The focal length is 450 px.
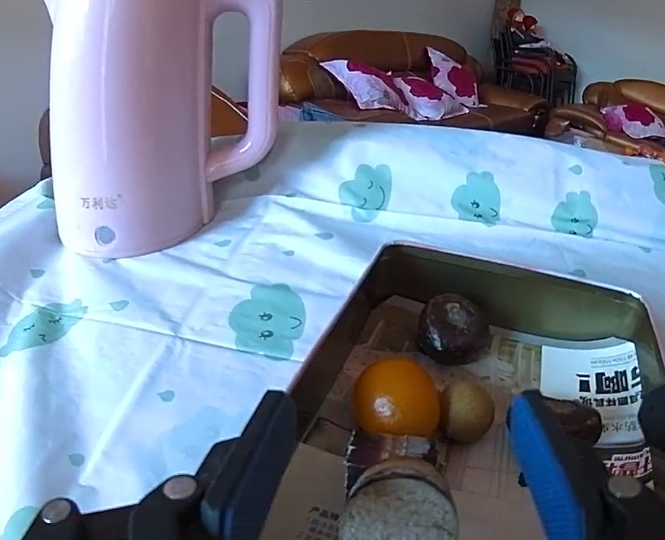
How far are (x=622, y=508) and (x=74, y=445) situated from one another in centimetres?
21.0

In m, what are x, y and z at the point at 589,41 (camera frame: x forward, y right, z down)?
(3.266, 2.296, -2.187)

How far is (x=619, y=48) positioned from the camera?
3090mm

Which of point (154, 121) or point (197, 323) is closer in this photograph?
point (197, 323)

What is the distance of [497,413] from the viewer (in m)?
0.19

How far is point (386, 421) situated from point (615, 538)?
11.5cm

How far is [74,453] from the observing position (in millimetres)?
168

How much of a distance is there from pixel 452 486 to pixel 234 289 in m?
0.18

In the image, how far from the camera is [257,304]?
0.27 meters

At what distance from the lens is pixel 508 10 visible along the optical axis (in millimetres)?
3435

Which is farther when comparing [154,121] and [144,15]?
[154,121]

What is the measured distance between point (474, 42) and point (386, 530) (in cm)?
438.3

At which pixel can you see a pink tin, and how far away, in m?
(509, 271), 0.226 m

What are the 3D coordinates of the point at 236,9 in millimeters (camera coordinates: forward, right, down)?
(289, -78, -192)

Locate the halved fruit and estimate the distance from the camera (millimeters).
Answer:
[398,523], 103 millimeters

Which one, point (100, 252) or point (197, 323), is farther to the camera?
point (100, 252)

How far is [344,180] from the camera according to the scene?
1.263 feet

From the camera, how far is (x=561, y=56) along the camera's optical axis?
3.25 m

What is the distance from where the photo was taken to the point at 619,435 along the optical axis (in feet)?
0.55

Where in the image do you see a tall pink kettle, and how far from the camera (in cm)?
(143, 107), 28.3 cm
